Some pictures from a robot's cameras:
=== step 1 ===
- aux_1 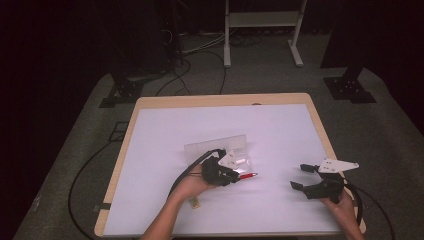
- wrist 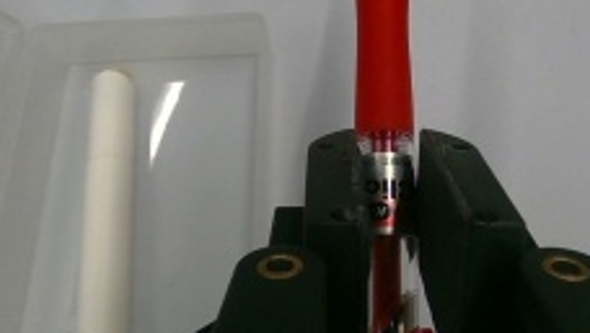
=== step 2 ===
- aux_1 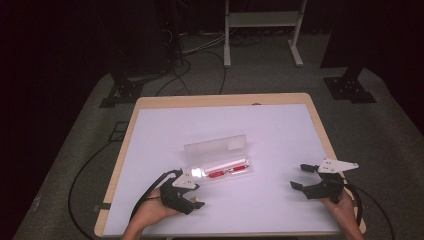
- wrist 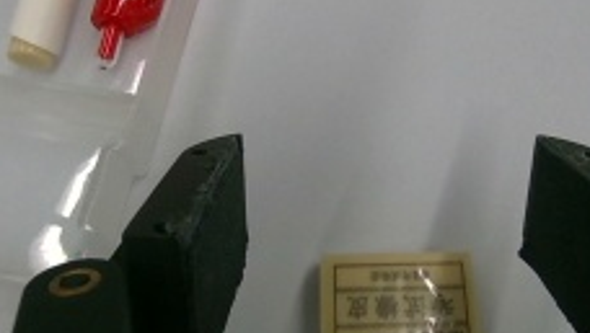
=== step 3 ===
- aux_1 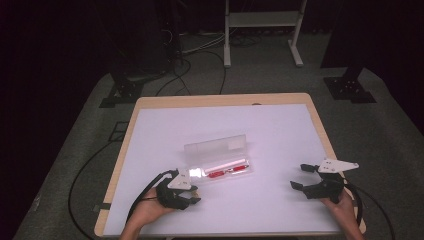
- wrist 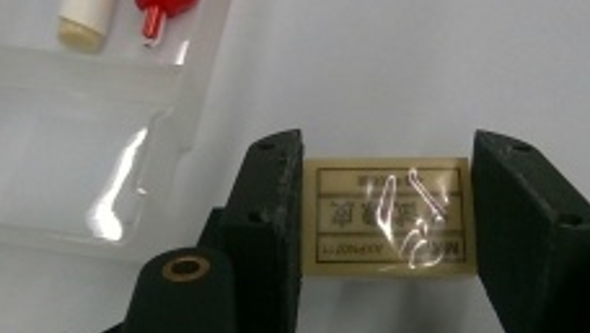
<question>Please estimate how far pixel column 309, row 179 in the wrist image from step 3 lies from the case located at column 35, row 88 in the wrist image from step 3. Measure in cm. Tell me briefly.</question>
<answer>Somewhere around 9.6 centimeters.</answer>
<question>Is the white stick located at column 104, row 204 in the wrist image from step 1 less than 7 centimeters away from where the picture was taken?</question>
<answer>No.</answer>
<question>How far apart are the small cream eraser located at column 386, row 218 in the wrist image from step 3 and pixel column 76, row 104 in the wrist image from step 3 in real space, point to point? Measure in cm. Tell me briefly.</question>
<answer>9.7 centimeters or so.</answer>
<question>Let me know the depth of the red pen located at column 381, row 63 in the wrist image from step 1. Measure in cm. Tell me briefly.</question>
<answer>That's 9.3 centimeters.</answer>
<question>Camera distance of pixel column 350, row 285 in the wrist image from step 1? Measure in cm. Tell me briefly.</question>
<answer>7.4 centimeters, roughly.</answer>
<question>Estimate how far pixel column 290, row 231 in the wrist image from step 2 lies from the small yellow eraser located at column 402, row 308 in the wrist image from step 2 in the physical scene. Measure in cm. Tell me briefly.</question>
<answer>Around 3.3 centimeters, point to point.</answer>
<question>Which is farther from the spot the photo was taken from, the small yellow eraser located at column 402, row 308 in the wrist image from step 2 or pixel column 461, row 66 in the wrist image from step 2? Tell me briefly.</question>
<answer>I think pixel column 461, row 66 in the wrist image from step 2.</answer>
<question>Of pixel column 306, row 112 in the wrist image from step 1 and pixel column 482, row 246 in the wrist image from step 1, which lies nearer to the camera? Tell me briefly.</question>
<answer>Pretty sure it's pixel column 482, row 246 in the wrist image from step 1.</answer>
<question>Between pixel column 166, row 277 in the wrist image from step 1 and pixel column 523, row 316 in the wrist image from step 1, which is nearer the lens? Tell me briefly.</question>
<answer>Pixel column 523, row 316 in the wrist image from step 1 is the nearer one.</answer>
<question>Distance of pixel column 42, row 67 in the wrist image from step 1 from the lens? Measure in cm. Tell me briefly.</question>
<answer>Approximately 19.1 centimeters.</answer>
